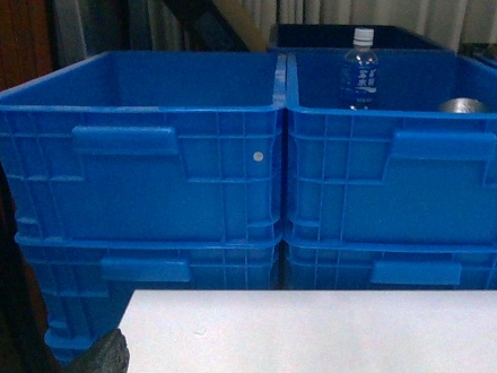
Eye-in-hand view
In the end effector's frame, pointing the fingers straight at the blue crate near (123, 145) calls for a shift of 15.9 cm left and 7.5 cm down.
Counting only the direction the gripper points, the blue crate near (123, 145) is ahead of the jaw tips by 36.0 cm.
